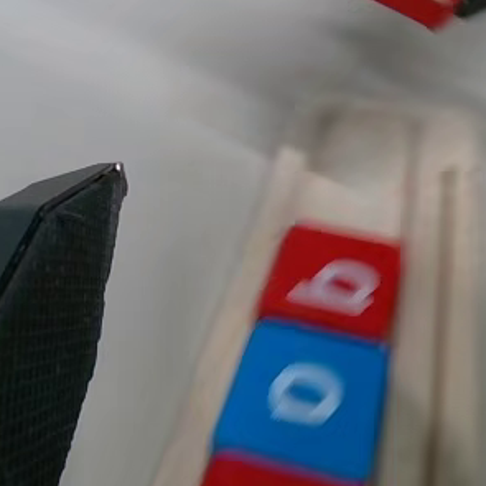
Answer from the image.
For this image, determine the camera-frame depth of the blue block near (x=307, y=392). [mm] Estimated at 135 mm.
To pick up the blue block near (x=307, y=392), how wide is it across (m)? Somewhere near 0.031 m.
